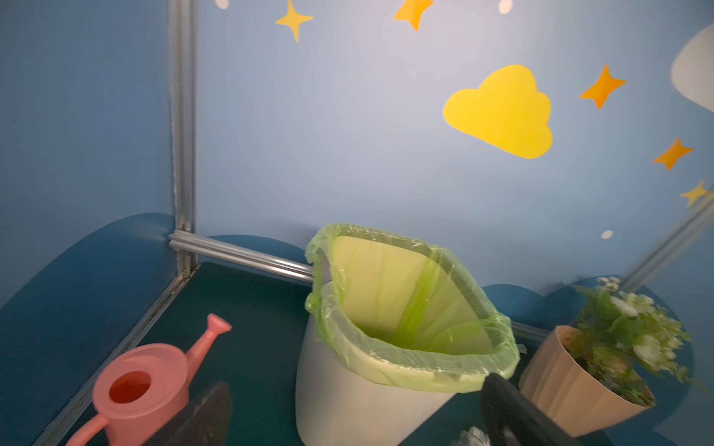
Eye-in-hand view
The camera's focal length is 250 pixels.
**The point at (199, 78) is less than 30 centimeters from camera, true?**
No.

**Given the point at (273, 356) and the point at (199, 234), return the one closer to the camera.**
The point at (273, 356).

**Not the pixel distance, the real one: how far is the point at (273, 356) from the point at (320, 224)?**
About 29.2 centimeters.

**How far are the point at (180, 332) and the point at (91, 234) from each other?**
About 22.0 centimeters.

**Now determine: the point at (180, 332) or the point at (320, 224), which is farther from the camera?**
The point at (320, 224).

